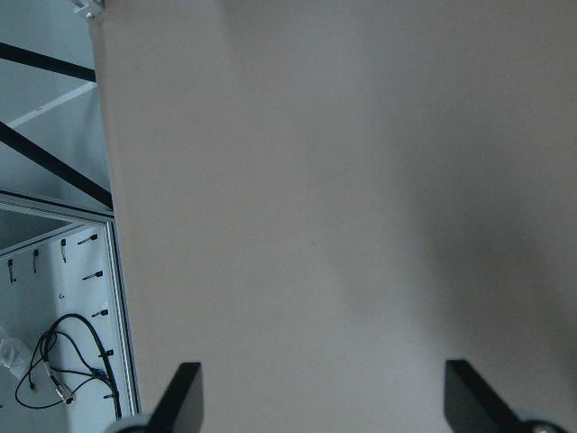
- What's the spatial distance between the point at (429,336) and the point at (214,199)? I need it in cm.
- about 29.3 cm
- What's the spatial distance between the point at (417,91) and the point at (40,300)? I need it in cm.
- about 150.9 cm
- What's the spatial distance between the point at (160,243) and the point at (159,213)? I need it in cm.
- about 3.9 cm
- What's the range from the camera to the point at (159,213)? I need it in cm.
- about 54.0 cm
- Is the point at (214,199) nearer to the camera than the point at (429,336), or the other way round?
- the point at (429,336)
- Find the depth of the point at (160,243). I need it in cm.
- about 53.3 cm
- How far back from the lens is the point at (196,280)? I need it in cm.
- about 51.1 cm
